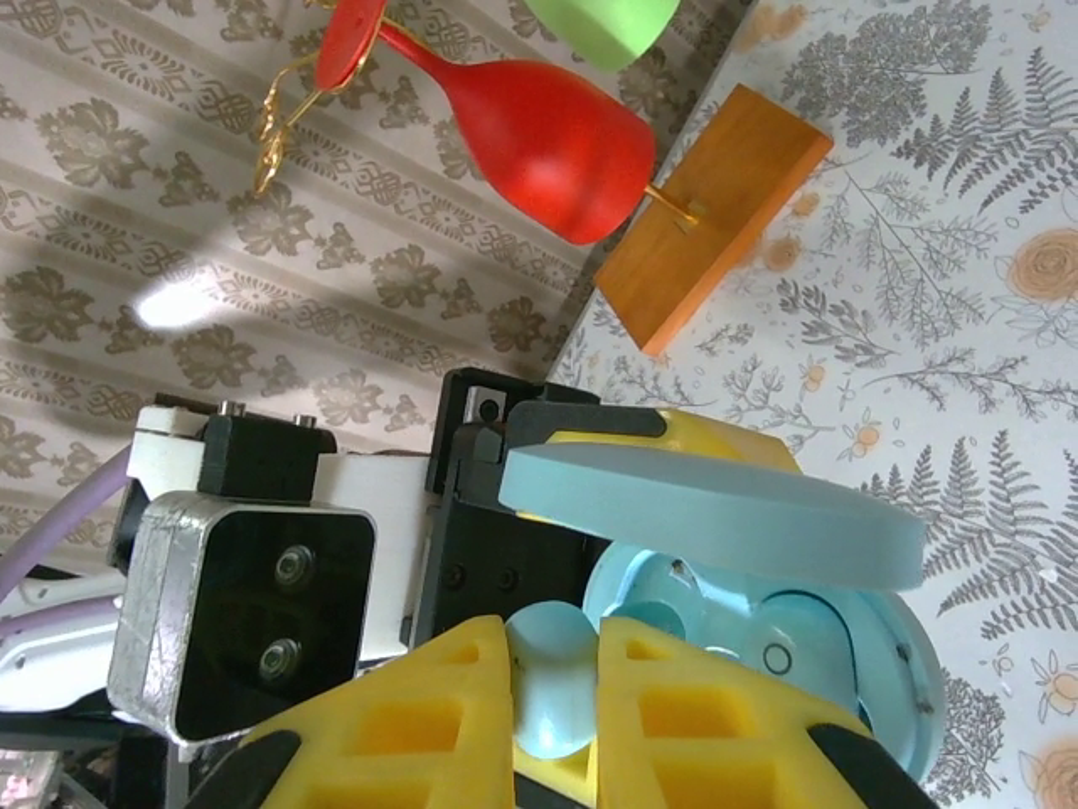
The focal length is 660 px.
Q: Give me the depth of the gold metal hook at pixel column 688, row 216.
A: 550 mm
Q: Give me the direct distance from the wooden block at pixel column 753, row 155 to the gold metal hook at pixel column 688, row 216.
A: 68 mm
